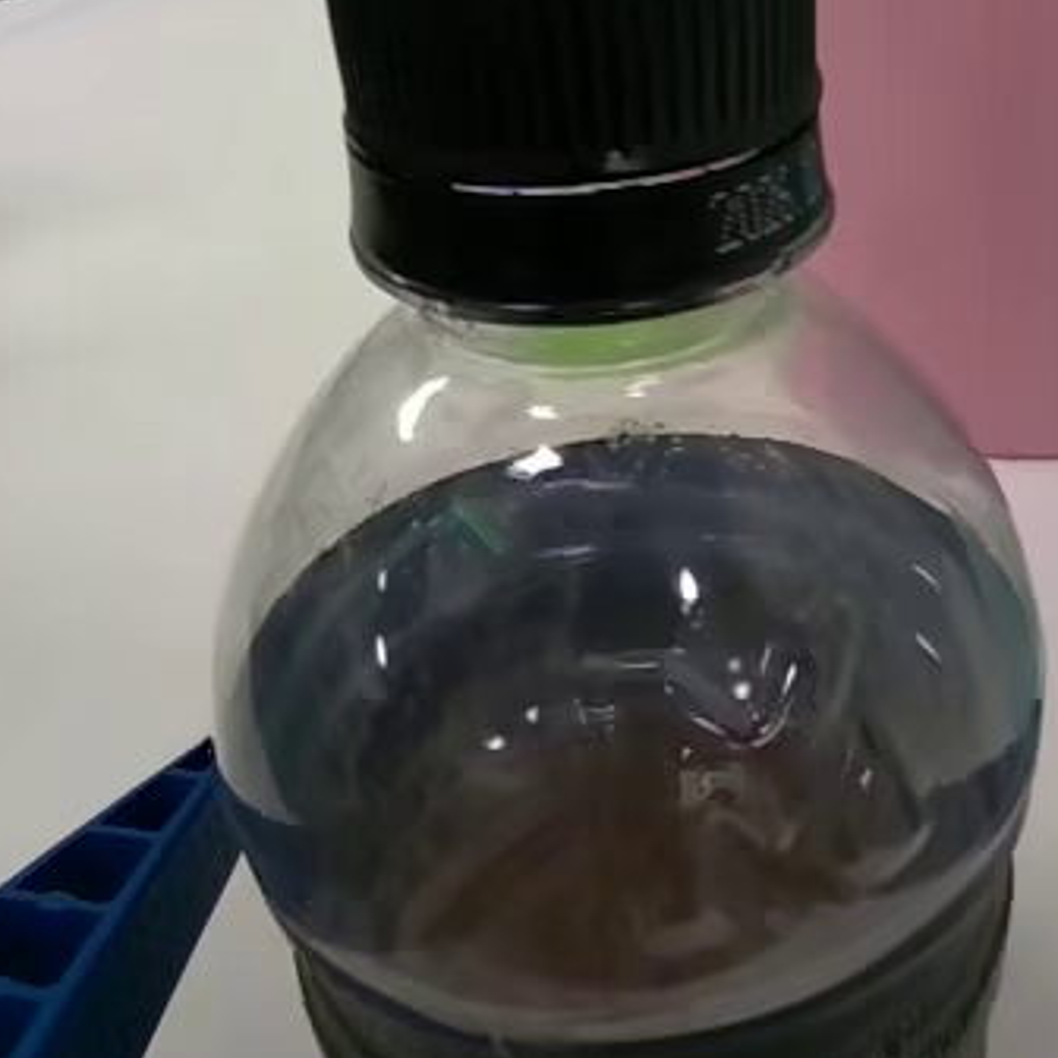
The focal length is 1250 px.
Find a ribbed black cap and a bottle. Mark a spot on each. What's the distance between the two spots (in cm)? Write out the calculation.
Ribbed black cap: pixel (628, 77), depth ≈ 6.8 cm
Bottle: pixel (634, 750), depth ≈ 8.0 cm
Offset in the image plane ≈ 4.0 cm
Depth offset = 8.0 − 6.8 = 1.2 cm
Total distance = √(offset in the image plane² + depth offset²) = √(4.0² + 1.2²) = 4.2 cm
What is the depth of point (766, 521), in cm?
8.4
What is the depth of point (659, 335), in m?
0.078
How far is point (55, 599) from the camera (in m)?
0.295
